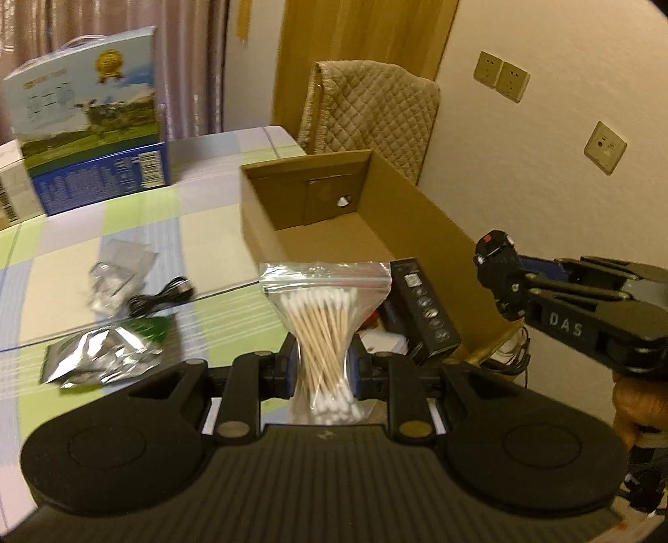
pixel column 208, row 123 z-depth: 1.369 meters
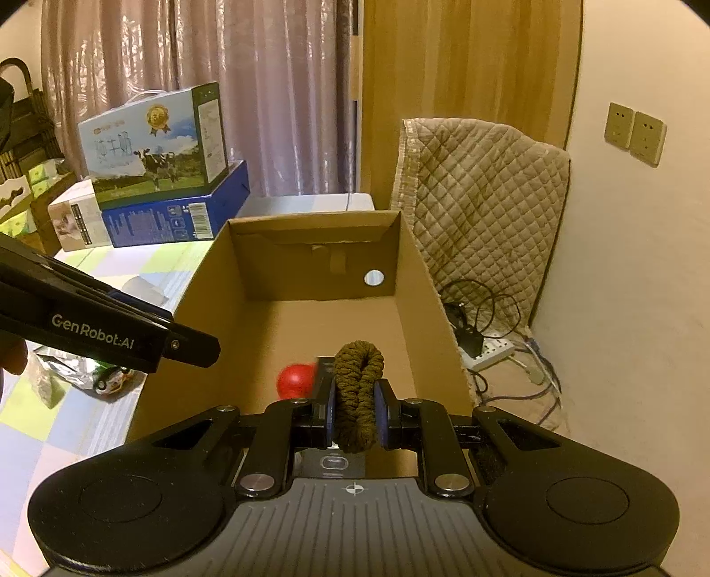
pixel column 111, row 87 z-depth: 1.069 meters
